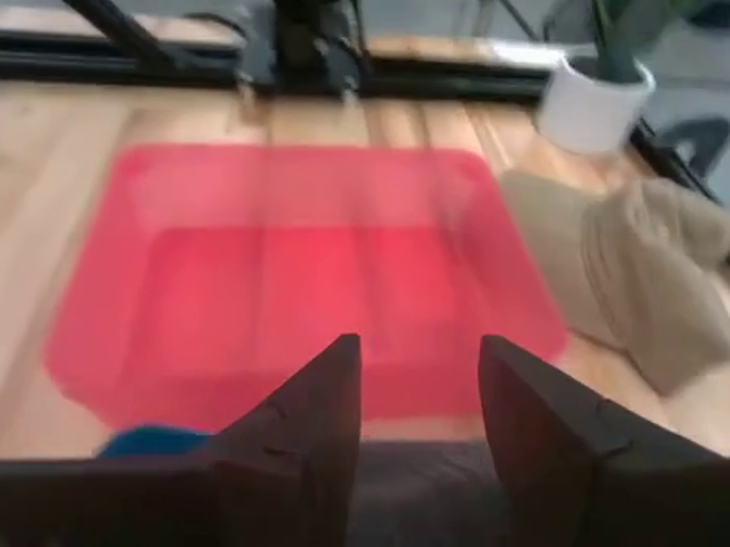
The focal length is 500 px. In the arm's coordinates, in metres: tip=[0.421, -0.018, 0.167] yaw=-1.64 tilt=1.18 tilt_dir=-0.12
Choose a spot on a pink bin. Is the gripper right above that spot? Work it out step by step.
Pink bin: at (305, 268)
Spot straight below the gripper: below the image
Gap right in the image ≈ -0.046 m
Gap up in the image ≈ 0.203 m
Image right, in the arm's axes = (cos(yaw), sin(yaw)) = (cos(-1.64), sin(-1.64)) = (-0.069, -0.998)
Image up, in the arm's axes = (-sin(yaw), cos(yaw)) = (0.998, -0.069)
Move = gap right · image right + gap up · image up = -0.046 · (-0.069, -0.998) + 0.203 · (0.998, -0.069) = (0.206, 0.032) m
Target = tip + move = (0.421, -0.018) + (0.206, 0.032) = (0.627, 0.014) m
Distance to move = √(0.206² + 0.032²) = 0.208 m
Lined up (within 0.02 m)? 0.208 ≥ 0.02, so no
